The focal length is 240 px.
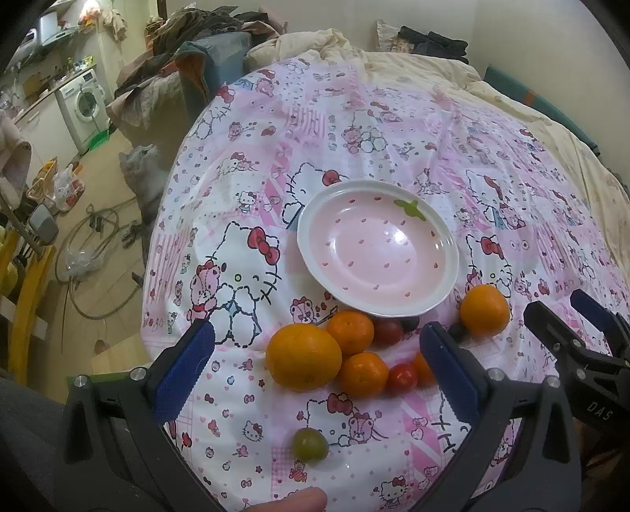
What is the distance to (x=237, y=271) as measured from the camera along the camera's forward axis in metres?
0.239

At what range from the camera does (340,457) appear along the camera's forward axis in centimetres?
15.0

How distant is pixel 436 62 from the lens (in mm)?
871

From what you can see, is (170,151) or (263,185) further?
(170,151)

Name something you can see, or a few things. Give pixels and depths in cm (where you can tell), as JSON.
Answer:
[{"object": "pink strawberry-pattern plate", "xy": [445, 292], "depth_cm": 23.3}, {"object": "washing machine", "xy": [85, 104]}, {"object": "green grape", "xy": [310, 444], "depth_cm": 14.5}, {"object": "Hello Kitty sheet", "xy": [354, 130], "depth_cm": 42.2}, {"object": "grey cat", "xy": [144, 173]}]

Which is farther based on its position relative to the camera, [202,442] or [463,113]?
[463,113]

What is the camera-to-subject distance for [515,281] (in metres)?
0.265

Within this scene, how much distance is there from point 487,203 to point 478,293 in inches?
8.10

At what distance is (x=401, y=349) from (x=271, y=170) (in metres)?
0.282

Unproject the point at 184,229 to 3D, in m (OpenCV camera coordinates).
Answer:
(-0.179, -0.032, 0.292)

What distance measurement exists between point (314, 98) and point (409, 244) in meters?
0.415

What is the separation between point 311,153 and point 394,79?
2.107 feet

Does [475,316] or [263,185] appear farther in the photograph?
[263,185]

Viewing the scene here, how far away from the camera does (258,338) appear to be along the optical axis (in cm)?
21.0

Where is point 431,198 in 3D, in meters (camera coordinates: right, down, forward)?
(0.183, -0.086, 0.349)

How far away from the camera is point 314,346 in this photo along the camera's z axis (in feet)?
0.564

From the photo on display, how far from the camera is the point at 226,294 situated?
0.738 feet

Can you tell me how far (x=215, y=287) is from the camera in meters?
0.225
